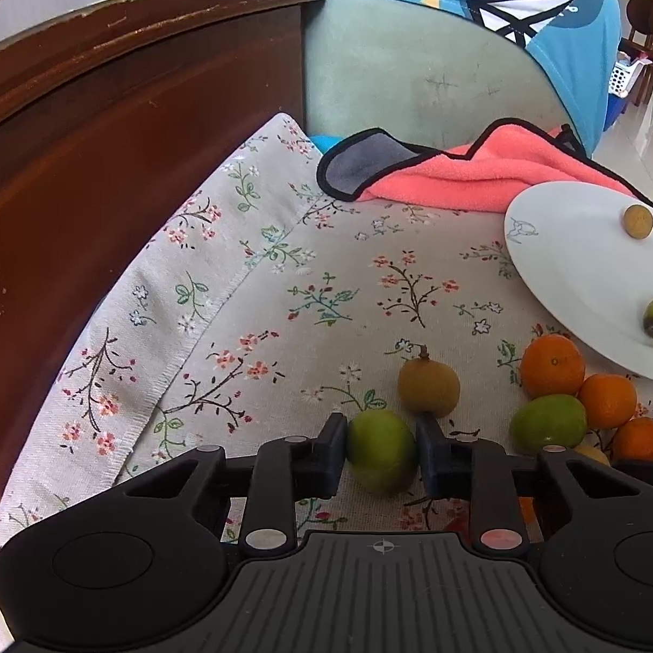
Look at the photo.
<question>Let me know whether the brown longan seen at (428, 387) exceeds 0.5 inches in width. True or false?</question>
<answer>True.</answer>
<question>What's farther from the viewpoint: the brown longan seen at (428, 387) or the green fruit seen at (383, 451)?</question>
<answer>The brown longan.</answer>
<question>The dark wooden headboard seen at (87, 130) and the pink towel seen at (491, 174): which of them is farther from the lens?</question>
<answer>The pink towel.</answer>
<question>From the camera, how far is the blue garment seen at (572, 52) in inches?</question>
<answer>11.0 inches.</answer>
